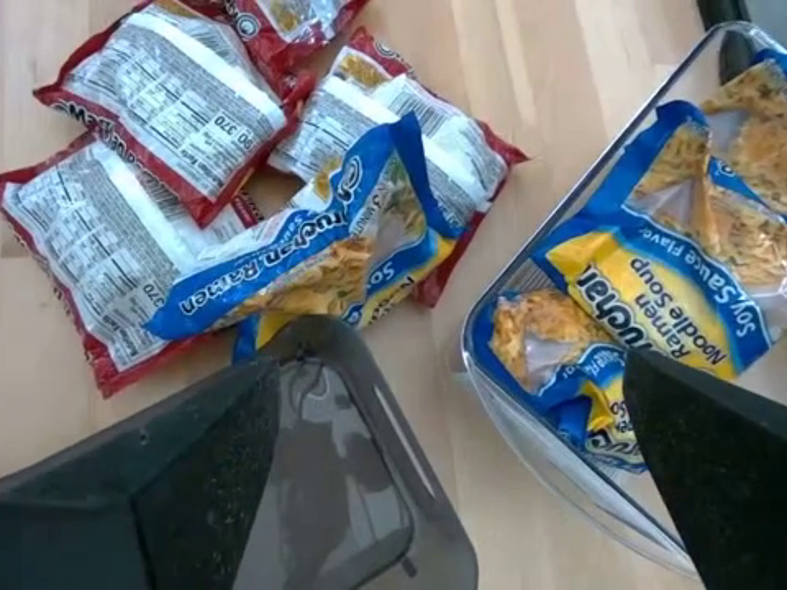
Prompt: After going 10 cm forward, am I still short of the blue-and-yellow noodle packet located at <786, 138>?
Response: Yep

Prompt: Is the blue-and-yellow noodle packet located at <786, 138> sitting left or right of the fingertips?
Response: right

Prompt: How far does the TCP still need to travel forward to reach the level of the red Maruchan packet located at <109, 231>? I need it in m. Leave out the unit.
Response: 0.162

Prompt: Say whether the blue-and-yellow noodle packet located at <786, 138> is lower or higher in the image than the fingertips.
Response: Higher

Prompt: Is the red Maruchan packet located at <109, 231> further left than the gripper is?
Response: Yep

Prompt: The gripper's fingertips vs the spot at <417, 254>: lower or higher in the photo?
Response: Lower

